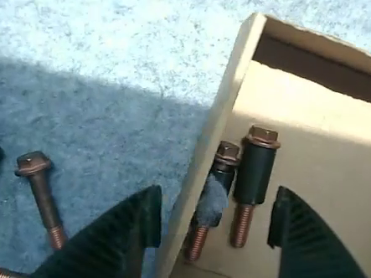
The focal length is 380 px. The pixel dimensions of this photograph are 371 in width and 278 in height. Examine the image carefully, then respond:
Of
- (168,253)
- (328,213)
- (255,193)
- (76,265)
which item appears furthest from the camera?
(328,213)

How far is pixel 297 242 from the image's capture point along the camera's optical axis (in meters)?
0.099

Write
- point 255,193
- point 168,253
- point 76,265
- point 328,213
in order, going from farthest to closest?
1. point 328,213
2. point 255,193
3. point 168,253
4. point 76,265

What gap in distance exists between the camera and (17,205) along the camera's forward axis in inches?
9.04

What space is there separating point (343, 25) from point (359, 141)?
0.069 metres

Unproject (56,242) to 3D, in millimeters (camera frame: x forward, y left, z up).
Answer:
(228, 76, -61)

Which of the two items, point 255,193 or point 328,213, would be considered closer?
point 255,193

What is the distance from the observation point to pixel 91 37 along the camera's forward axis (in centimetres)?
21.3

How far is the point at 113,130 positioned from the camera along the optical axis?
22.2 centimetres

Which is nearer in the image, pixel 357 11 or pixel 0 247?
pixel 357 11

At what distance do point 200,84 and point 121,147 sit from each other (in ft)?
0.195

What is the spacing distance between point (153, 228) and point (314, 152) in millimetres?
139

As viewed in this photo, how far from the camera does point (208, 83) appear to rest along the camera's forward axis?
0.218 metres

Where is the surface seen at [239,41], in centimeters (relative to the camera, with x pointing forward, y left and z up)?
(19.5, -2.8, 5.1)

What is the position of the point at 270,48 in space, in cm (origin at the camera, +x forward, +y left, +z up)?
(21.4, -4.9, 5.2)

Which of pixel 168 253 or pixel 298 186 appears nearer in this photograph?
pixel 168 253

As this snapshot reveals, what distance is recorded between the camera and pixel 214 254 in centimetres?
23.6

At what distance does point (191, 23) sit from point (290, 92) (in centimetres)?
7.0

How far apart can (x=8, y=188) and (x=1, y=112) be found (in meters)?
0.046

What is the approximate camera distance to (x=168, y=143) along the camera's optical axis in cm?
22.4

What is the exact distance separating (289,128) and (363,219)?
2.94 inches

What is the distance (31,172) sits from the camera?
0.211m

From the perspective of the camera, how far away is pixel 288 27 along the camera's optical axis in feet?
0.561
